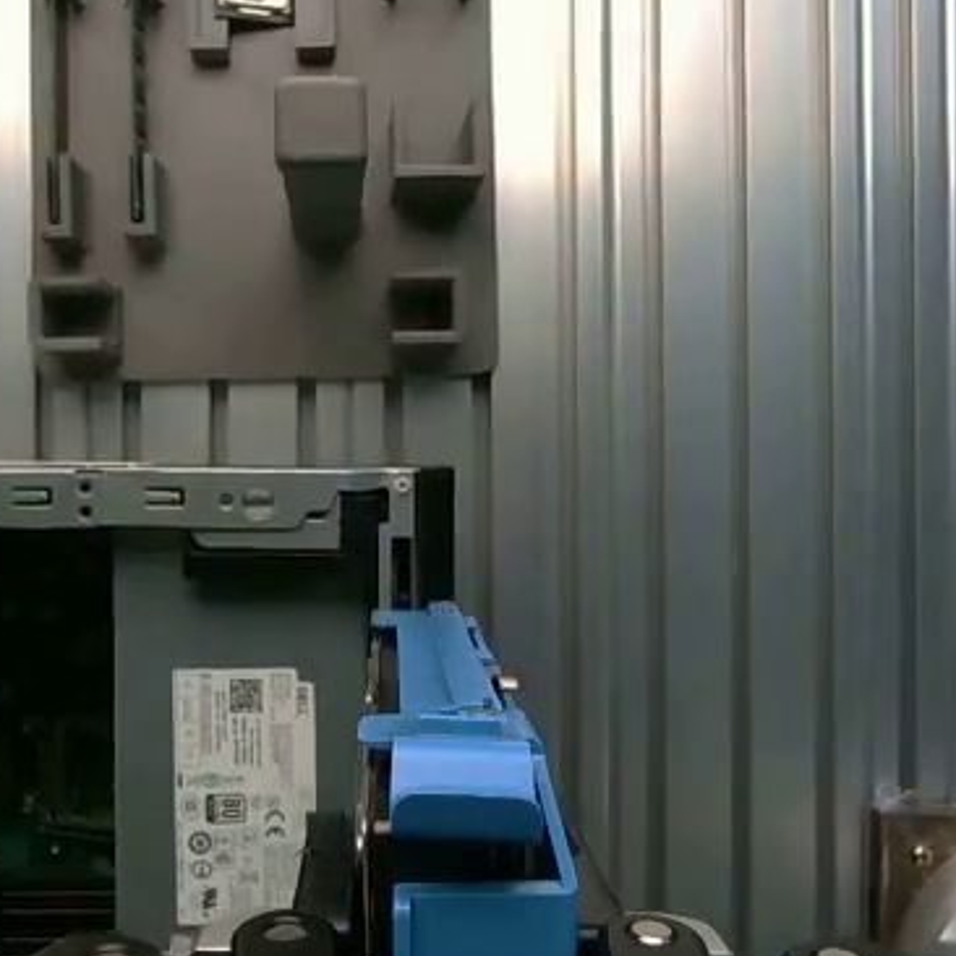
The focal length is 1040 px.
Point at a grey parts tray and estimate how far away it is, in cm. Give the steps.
Position in the image: (259, 267)
Edge pixels: (36, 136), (490, 127)
Size in the image = √((490 − 36)² + (136 − 127)²) = 454 px
Real size ≈ 19.9 cm
Distance from the camera = focal length × real size / size in the image = 1040 × 19.9 / 454 = 45.6 cm
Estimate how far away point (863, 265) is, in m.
0.478
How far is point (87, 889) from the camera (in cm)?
44.6
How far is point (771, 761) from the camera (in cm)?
47.4
